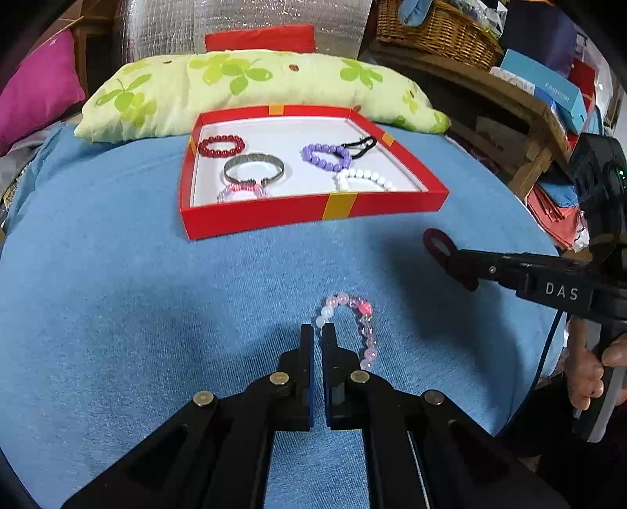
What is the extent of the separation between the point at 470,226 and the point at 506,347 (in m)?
0.153

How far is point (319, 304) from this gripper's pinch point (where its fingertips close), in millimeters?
29

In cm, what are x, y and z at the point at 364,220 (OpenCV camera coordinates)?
(4.6, -4.4, 21.3)

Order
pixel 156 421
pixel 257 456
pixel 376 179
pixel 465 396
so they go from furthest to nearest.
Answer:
1. pixel 376 179
2. pixel 465 396
3. pixel 156 421
4. pixel 257 456

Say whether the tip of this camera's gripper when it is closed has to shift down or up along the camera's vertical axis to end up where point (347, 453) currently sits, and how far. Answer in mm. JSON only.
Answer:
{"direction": "down", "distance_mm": 68}

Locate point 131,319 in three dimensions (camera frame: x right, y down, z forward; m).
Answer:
(-0.124, 0.035, 0.126)

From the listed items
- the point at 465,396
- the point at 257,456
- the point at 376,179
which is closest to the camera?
the point at 257,456

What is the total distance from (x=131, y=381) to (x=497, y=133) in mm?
1087

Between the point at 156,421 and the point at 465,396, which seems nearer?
the point at 156,421

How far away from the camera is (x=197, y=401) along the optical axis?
0.063 meters

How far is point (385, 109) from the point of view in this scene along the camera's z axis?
388 mm

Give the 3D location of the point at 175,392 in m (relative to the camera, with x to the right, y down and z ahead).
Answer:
(-0.079, 0.071, 0.108)

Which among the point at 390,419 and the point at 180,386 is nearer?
the point at 390,419

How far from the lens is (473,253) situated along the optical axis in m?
0.147

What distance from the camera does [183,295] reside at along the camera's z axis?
14.5cm

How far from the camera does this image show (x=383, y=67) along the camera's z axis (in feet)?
1.299

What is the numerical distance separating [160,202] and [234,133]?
6.53 inches

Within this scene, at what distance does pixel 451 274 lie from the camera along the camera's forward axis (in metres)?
0.174

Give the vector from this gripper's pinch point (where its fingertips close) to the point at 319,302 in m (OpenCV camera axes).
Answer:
(0.004, -0.013, 0.027)

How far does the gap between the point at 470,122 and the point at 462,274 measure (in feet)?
3.070

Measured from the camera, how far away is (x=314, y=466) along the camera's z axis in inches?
3.84

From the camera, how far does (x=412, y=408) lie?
0.067 meters

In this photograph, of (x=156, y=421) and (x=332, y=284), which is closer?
(x=156, y=421)

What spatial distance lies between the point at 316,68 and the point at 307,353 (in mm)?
462

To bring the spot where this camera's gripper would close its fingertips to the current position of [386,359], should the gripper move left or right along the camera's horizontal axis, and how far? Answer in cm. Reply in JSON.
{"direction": "right", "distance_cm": 4.7}

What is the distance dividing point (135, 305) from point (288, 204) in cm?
13.6

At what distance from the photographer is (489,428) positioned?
0.111 m
